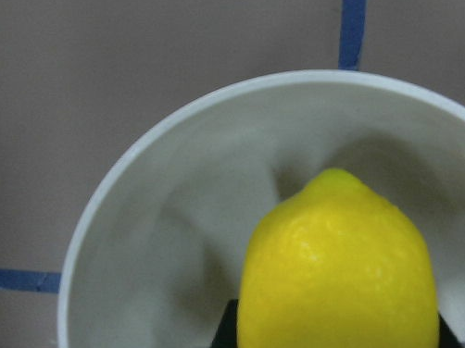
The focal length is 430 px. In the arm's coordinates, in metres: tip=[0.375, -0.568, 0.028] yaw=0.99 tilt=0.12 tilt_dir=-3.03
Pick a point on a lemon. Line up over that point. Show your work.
Lemon: at (335, 286)
Going straight down, the gripper lands at: (327, 293)
Offset right in the picture ≈ 0.003 m
Offset up in the picture ≈ 0.026 m
Picture right, in the arm's axes = (cos(yaw), sin(yaw)) = (cos(0.99), sin(0.99)) = (0.549, 0.836)
Picture up, in the arm's axes = (-sin(yaw), cos(yaw)) = (-0.836, 0.549)
Move = offset right × picture right + offset up × picture up = 0.003 × (0.549, 0.836) + 0.026 × (-0.836, 0.549) = (-0.020, 0.017) m
New position = tip + move = (0.375, -0.568) + (-0.020, 0.017) = (0.355, -0.551) m
Length of the move = √((-0.020)² + 0.017²) = 0.026 m
Already lined up (within 0.02 m)? 0.026 ≥ 0.02, so no
